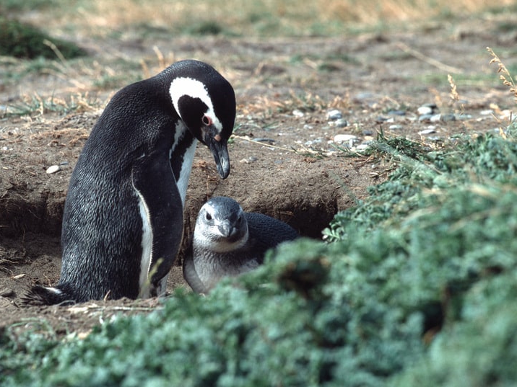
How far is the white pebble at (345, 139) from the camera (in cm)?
1071.1
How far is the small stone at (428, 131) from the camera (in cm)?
1104.7
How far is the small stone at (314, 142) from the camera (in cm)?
1085.2
